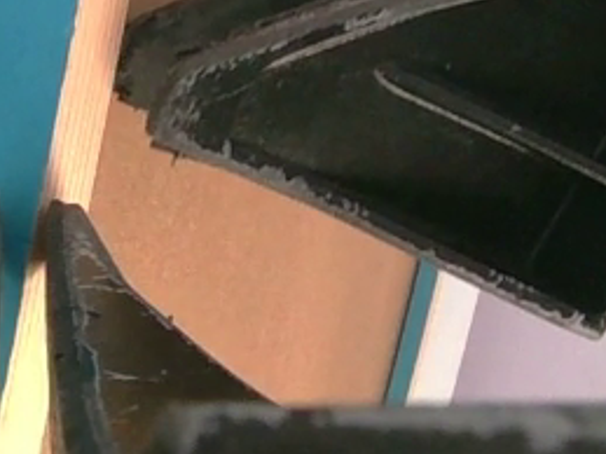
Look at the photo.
Query: How much distance separates the camera from the spot at [200, 148]? In cm, please.
Result: roughly 15.2 centimetres
Query: The spot at [125, 403] or the spot at [363, 284]: which one is nearer the camera?
Result: the spot at [125, 403]
Query: Who is nearer to the camera, the spot at [473, 356] or the spot at [405, 50]?
Result: the spot at [405, 50]
